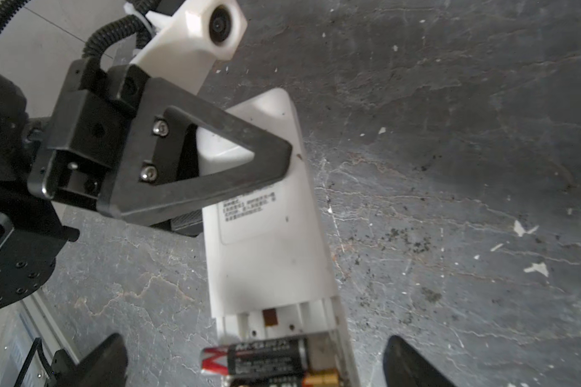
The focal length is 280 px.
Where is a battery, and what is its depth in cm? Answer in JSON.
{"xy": [297, 354], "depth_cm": 10.1}
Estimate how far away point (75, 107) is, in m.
0.120
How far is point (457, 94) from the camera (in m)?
0.217
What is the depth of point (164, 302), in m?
0.350
